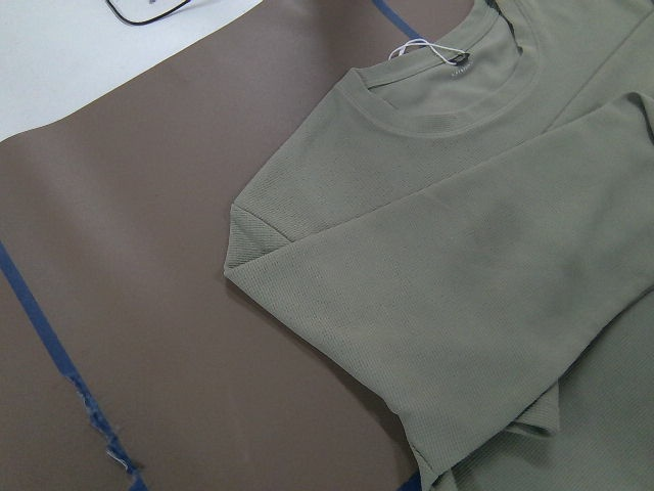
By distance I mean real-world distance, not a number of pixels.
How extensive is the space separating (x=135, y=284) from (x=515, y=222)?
29.2 cm

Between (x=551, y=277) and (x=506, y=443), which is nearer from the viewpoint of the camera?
(x=506, y=443)

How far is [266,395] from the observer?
0.323m

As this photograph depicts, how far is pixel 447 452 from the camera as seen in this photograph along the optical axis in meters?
0.295

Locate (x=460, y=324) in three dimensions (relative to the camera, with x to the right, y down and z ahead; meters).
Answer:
(0.094, 0.054, 0.338)

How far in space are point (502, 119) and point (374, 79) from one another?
0.117 meters

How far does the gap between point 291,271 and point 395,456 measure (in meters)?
0.146

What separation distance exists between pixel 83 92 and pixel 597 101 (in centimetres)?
54.0

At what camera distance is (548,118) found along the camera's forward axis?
41.0 cm

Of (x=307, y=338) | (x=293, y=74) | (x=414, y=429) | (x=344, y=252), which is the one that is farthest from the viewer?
(x=293, y=74)

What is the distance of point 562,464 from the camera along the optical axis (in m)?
0.308

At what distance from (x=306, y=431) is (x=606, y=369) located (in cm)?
21.2

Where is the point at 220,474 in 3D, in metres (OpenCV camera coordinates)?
(-0.069, 0.145, 0.305)

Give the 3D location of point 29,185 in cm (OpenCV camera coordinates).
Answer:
(-24.1, -5.1, 38.4)

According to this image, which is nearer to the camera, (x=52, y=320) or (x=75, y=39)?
(x=52, y=320)

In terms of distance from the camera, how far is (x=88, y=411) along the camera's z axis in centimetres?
31.9

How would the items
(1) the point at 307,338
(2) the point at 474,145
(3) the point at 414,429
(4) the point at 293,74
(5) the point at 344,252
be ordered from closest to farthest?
(3) the point at 414,429, (1) the point at 307,338, (5) the point at 344,252, (2) the point at 474,145, (4) the point at 293,74

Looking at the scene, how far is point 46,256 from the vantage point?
1.184 feet

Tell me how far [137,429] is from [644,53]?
20.73 inches

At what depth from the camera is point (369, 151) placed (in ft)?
1.301

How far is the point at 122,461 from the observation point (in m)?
0.308

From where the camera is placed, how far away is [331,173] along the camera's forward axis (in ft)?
1.274

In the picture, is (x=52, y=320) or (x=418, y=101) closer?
(x=52, y=320)
